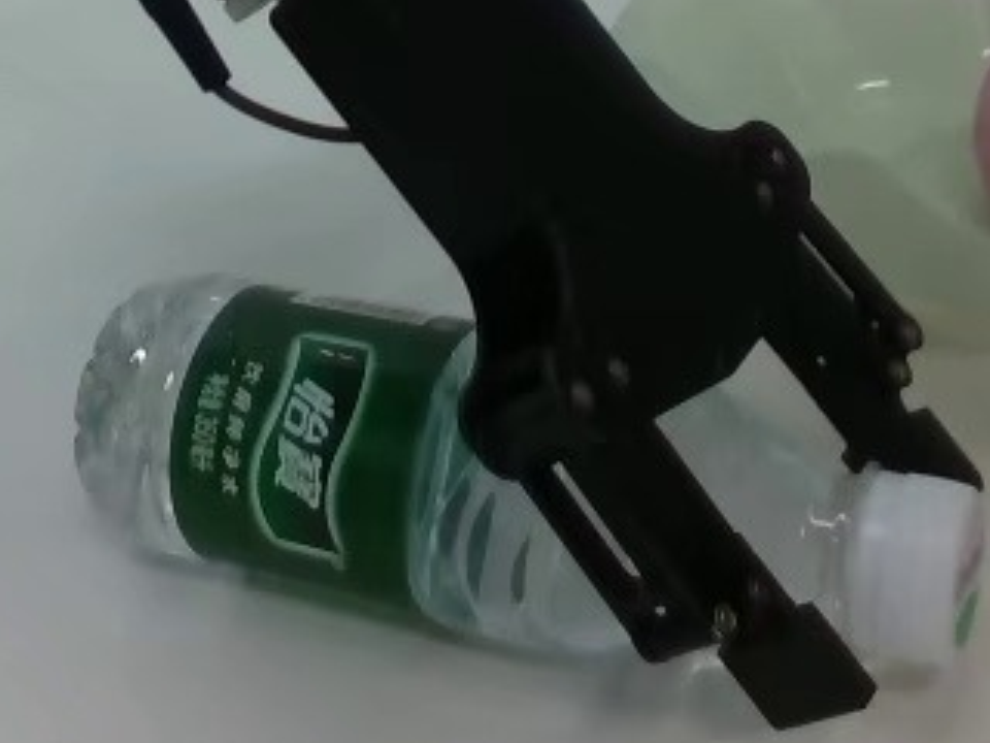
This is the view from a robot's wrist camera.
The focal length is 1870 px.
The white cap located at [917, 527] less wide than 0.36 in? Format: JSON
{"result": false}
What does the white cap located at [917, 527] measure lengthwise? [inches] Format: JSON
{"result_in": 1.3}
